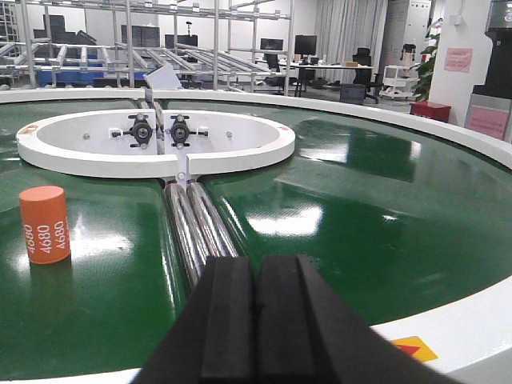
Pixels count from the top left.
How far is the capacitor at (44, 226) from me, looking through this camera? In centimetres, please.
42.9 cm

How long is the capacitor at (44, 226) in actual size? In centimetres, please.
8.6 cm

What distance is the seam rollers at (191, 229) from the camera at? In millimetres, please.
542 mm

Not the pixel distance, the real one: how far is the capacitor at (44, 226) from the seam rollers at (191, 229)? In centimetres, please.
18.0 cm

